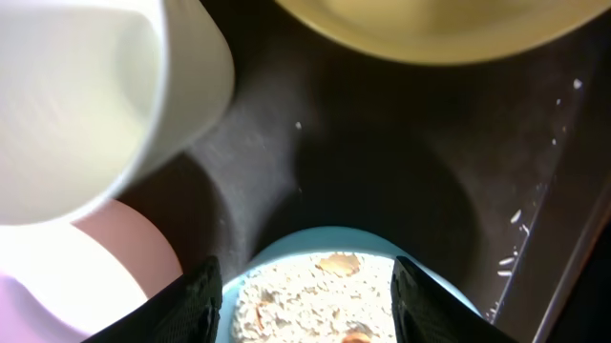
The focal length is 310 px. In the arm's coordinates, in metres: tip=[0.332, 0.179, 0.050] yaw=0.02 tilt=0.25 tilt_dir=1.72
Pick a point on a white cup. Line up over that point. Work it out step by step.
White cup: at (117, 66)
Spot straight below the gripper: (306, 220)
Gap right in the picture ≈ -0.084 m
Gap up in the picture ≈ 0.072 m
Picture right, in the arm's axes = (cos(yaw), sin(yaw)) = (cos(0.02), sin(0.02)) = (1.000, 0.020)
Picture up, in the arm's axes = (-sin(yaw), cos(yaw)) = (-0.020, 1.000)
Move = gap right × picture right + gap up × picture up = -0.084 × (1.000, 0.020) + 0.072 × (-0.020, 1.000) = (-0.085, 0.070) m
New position = tip + move = (0.332, 0.179) + (-0.085, 0.070) = (0.247, 0.249) m
Distance to move = √((-0.085)² + 0.070²) = 0.110 m
Lined up before moving (within 0.02 m)? 0.110 ≥ 0.02, so no
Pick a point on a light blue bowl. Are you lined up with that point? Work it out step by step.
Light blue bowl: at (329, 238)
Spot straight below the gripper: (306, 220)
Gap right in the picture ≈ 0.011 m
Gap up in the picture ≈ -0.006 m
Picture right, in the arm's axes = (cos(yaw), sin(yaw)) = (cos(0.02), sin(0.02)) = (1.000, 0.020)
Picture up, in the arm's axes = (-sin(yaw), cos(yaw)) = (-0.020, 1.000)
Move = gap right × picture right + gap up × picture up = 0.011 × (1.000, 0.020) + (-0.006) × (-0.020, 1.000) = (0.011, -0.006) m
New position = tip + move = (0.332, 0.179) + (0.011, -0.006) = (0.343, 0.173) m
Distance to move = √(0.011² + (-0.006)²) = 0.013 m
Lined up (within 0.02 m)? 0.013 < 0.02, so yes
